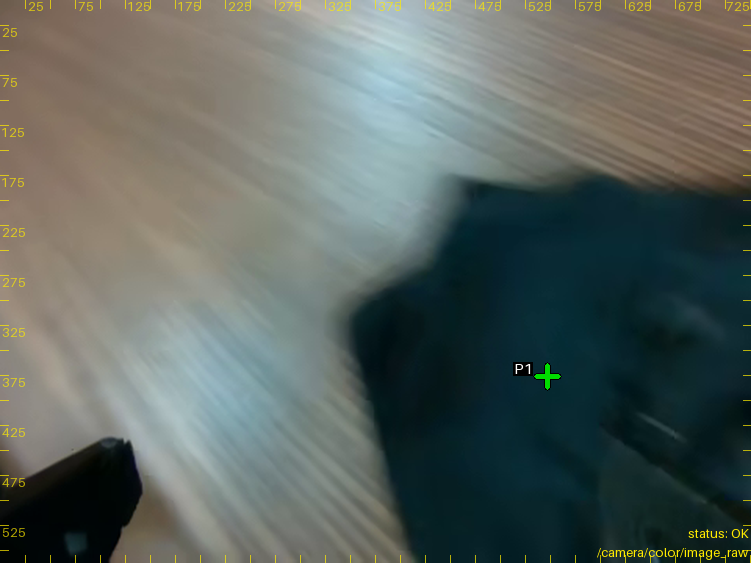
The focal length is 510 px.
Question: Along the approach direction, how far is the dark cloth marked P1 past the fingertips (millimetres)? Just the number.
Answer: 92

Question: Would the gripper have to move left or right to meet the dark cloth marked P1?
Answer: right

